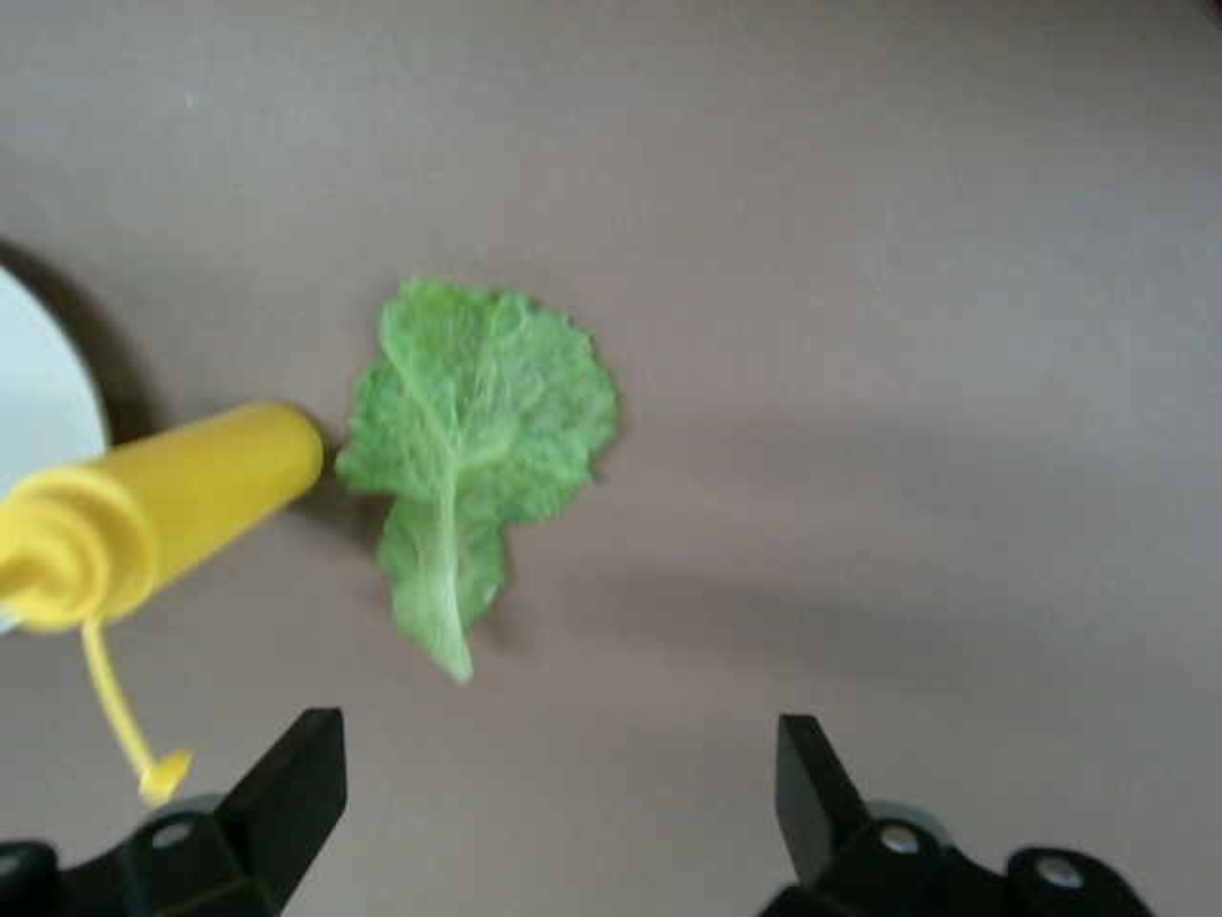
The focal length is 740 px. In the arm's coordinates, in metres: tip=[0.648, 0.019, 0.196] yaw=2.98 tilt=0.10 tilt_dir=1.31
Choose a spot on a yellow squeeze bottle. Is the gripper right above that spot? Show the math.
Yellow squeeze bottle: pixel (104, 530)
Going straight down, the gripper lands at: (592, 500)
Offset right in the picture ≈ -0.133 m
Offset up in the picture ≈ 0.032 m (measured parallel to the ground, though from here the point appears below the landing spot)
Picture right, in the arm's axes = (cos(yaw), sin(yaw)) = (cos(2.98), sin(2.98)) = (-0.987, 0.161)
Picture up, in the arm's axes = (-sin(yaw), cos(yaw)) = (-0.161, -0.987)
Move = offset right × picture right + offset up × picture up = -0.133 × (-0.987, 0.161) + 0.032 × (-0.161, -0.987) = (0.126, -0.053) m
Target = tip + move = (0.648, 0.019) + (0.126, -0.053) = (0.774, -0.034) m
Distance to move = √(0.126² + (-0.053)²) = 0.137 m
Lined up (within 0.02 m)? 0.137 ≥ 0.02, so no
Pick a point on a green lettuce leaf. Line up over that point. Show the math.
Green lettuce leaf: pixel (482, 419)
Going straight down, the gripper lands at: (592, 500)
Offset right in the picture ≈ -0.047 m
Offset up in the picture ≈ 0.042 m
Picture right, in the arm's axes = (cos(yaw), sin(yaw)) = (cos(2.98), sin(2.98)) = (-0.987, 0.161)
Picture up, in the arm's axes = (-sin(yaw), cos(yaw)) = (-0.161, -0.987)
Move = offset right × picture right + offset up × picture up = -0.047 × (-0.987, 0.161) + 0.042 × (-0.161, -0.987) = (0.040, -0.049) m
Target = tip + move = (0.648, 0.019) + (0.040, -0.049) = (0.688, -0.030) m
Distance to move = √(0.040² + (-0.049)²) = 0.063 m
Lined up already (within 0.02 m)? 0.063 ≥ 0.02, so no
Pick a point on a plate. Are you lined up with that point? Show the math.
Plate: pixel (52, 421)
Going straight down, the gripper lands at: (592, 500)
Offset right in the picture ≈ -0.248 m
Offset up in the picture ≈ 0.043 m
Picture right, in the arm's axes = (cos(yaw), sin(yaw)) = (cos(2.98), sin(2.98)) = (-0.987, 0.161)
Picture up, in the arm's axes = (-sin(yaw), cos(yaw)) = (-0.161, -0.987)
Move = offset right × picture right + offset up × picture up = -0.248 × (-0.987, 0.161) + 0.043 × (-0.161, -0.987) = (0.238, -0.082) m
Target = tip + move = (0.648, 0.019) + (0.238, -0.082) = (0.886, -0.063) m
Distance to move = √(0.238² + (-0.082)²) = 0.252 m
Lined up (within 0.02 m)? 0.252 ≥ 0.02, so no
